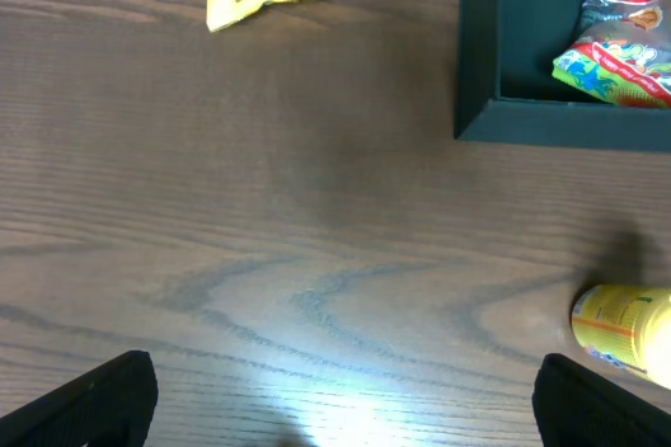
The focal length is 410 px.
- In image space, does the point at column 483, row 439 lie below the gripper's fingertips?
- Yes.
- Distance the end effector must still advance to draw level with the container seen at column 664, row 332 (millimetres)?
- 98mm.
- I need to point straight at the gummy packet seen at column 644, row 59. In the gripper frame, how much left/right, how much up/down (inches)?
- Move the gripper 7.8in to the right and 2.2in up.
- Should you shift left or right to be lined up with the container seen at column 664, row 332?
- Right, I think.
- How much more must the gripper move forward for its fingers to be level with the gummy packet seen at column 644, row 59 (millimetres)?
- Roughly 219mm.
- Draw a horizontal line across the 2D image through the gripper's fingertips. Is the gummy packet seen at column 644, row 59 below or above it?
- In the 2D image, the gummy packet seen at column 644, row 59 is above the gripper's fingertips.
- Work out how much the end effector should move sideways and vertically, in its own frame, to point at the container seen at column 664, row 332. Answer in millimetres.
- In the gripper's frame, pointing the fingers straight at the container seen at column 664, row 332 calls for a shift of 169mm to the right and 70mm down.
